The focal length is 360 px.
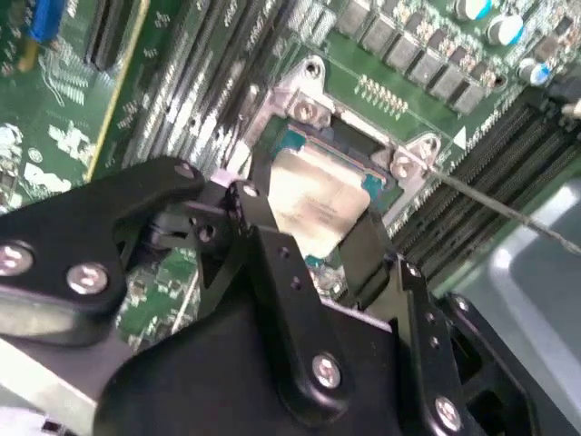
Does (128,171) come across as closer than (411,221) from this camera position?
Yes

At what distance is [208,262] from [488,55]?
0.122 metres

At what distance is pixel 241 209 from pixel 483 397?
81mm

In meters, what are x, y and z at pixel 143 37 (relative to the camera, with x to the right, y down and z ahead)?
(-0.042, -0.051, 0.102)

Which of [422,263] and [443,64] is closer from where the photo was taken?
[443,64]

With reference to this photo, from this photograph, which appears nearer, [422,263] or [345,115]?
[345,115]

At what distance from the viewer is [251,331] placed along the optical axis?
71 mm

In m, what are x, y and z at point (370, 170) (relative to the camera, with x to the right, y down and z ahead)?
(0.033, -0.019, 0.147)

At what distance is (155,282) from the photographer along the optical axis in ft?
0.615

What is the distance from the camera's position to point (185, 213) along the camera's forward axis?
0.099 m

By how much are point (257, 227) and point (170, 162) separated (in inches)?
1.42

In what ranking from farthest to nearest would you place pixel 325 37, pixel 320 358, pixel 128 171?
pixel 325 37 > pixel 128 171 > pixel 320 358

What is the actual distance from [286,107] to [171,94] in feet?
0.144

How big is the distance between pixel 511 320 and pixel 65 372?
163 millimetres

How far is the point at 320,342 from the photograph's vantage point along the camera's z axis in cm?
6.6

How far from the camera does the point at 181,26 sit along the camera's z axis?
12.4 centimetres

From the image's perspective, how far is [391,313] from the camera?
0.330 ft

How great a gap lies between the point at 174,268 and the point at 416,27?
150mm

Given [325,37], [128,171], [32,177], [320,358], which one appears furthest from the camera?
[32,177]

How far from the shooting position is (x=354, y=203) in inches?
5.73

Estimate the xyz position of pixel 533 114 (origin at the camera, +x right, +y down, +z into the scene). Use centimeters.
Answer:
(9.4, -3.9, 13.7)

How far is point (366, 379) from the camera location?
0.073m

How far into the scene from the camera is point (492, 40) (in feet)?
0.405
